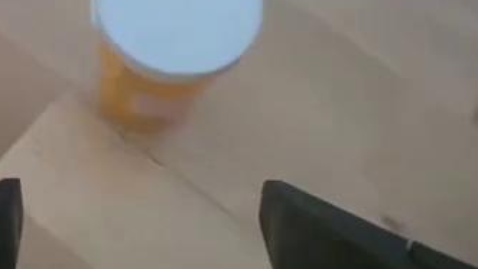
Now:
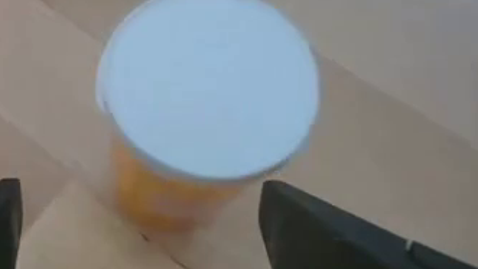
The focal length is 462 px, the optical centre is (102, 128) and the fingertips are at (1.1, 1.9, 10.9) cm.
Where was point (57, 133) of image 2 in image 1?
[51, 50]
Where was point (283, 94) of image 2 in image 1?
[236, 11]
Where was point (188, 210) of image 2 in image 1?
[163, 109]
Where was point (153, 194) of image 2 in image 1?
[134, 96]
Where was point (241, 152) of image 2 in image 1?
[205, 54]
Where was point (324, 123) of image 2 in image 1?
[268, 34]
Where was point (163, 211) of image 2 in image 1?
[142, 111]
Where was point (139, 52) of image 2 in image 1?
out of view
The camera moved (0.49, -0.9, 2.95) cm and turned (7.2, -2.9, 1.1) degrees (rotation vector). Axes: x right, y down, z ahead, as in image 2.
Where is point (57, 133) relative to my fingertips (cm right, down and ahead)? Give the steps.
Same point in image 1: (51, 50)
Lens distortion: small
Corrected for the turn = (51, 50) rotated by (-7.2, 2.9, -1.1) degrees = (74, 110)
Parallax in y = 110 - 133 = -23 px
Pixels from centre = 110 - 128 = -18 px
Depth = (focal length × move down - pixels from centre × move ahead) / parallax = (462 × (-0.9) - (-18) × 2.95) / (-23) = (-415.8 - (-53.1)) / (-23) = -362.7 / (-23) = 15.8 cm
Right of the camera = (x - centre x) × depth / focal length = (57 - 102) × 15.8 / 462 = -1.5 cm
Down from the camera = (y - centre y) × depth / focal length = (133 - 128) × 15.8 / 462 = 0.2 cm
From the fingertips = (right, down, depth) - fingertips = (-1.5, 0.2, 15.8) - (1.1, 1.9, 10.9) = (-2.6, -1.7, 4.9) cm
Would the fingertips close on that exact spot? no
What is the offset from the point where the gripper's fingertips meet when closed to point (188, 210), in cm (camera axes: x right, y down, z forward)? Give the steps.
Same point in image 1: (163, 109)
Lens distortion: small
Corrected for the turn = (163, 109) rotated by (-7.2, 2.9, -1.1) degrees = (187, 166)
Parallax in y = 166 - 210 = -44 px
Pixels from centre = 166 - 128 = 38 px
Depth = (focal length × move down - pixels from centre × move ahead) / parallax = (462 × (-0.9) - 38 × 2.95) / (-44) = (-415.8 - 112.1) / (-44) = -527.9 / (-44) = 12.0 cm
Right of the camera = (x - centre x) × depth / focal length = (188 - 102) × 12.0 / 462 = 2.2 cm
Down from the camera = (y - centre y) × depth / focal length = (210 - 128) × 12.0 / 462 = 2.1 cm
From the fingertips = (right, down, depth) - fingertips = (2.2, 2.1, 12.0) - (1.1, 1.9, 10.9) = (1.1, 0.2, 1.1) cm
Would the fingertips close on that exact spot? maybe
